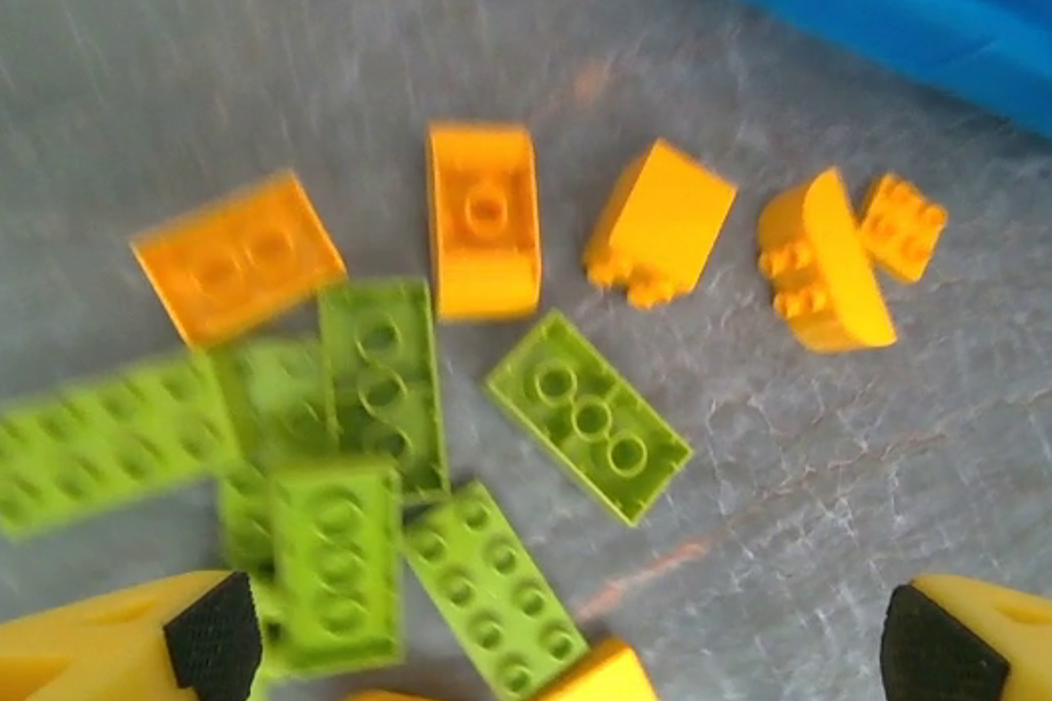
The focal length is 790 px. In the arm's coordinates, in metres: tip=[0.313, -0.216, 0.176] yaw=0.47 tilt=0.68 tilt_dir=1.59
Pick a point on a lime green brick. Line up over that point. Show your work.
Lime green brick: at (337, 507)
Spot straight below the gripper: (406, 509)
Error right in the image ≈ -0.021 m
Error up in the image ≈ 0.003 m
Image right, in the arm's axes = (cos(yaw), sin(yaw)) = (cos(0.47), sin(0.47)) = (0.892, 0.453)
Image up, in the arm's axes = (-sin(yaw), cos(yaw)) = (-0.453, 0.892)
Move = error right · image right + error up · image up = -0.021 · (0.892, 0.453) + 0.003 · (-0.453, 0.892) = (-0.020, -0.007) m
Target = tip + move = (0.313, -0.216) + (-0.020, -0.007) = (0.293, -0.223) m
Length of the move = √((-0.020)² + (-0.007)²) = 0.021 m
Lined up to begin with (within 0.02 m)? 0.021 ≥ 0.02, so no
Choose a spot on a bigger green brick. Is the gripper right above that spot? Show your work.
Bigger green brick: at (83, 449)
Spot straight below the gripper: (406, 509)
Error right in the image ≈ -0.084 m
Error up in the image ≈ 0.019 m
Image right, in the arm's axes = (cos(yaw), sin(yaw)) = (cos(0.47), sin(0.47)) = (0.892, 0.453)
Image up, in the arm's axes = (-sin(yaw), cos(yaw)) = (-0.453, 0.892)
Move = error right · image right + error up · image up = -0.084 · (0.892, 0.453) + 0.019 · (-0.453, 0.892) = (-0.084, -0.021) m
Target = tip + move = (0.313, -0.216) + (-0.084, -0.021) = (0.229, -0.237) m
Length of the move = √((-0.084)² + (-0.021)²) = 0.087 m
Lined up (within 0.02 m)? 0.087 ≥ 0.02, so no
